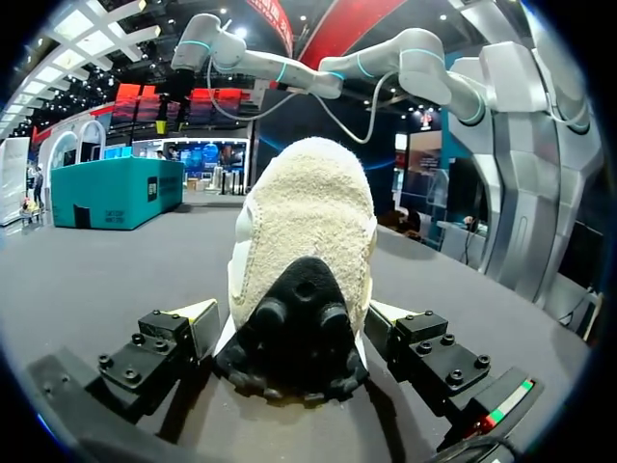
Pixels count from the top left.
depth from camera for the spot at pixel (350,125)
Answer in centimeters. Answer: 229.8 cm.
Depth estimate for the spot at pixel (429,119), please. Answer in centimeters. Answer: 325.4 cm.
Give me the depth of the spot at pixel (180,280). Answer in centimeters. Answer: 18.0 cm.
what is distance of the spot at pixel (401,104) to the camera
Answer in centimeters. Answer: 414.4 cm.
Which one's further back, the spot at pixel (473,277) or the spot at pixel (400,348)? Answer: The spot at pixel (473,277).
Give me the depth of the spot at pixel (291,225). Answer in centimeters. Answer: 6.5 cm.
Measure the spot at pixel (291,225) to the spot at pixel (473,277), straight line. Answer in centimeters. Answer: 33.9 cm.
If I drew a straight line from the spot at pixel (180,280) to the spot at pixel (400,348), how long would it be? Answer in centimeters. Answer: 20.1 cm.
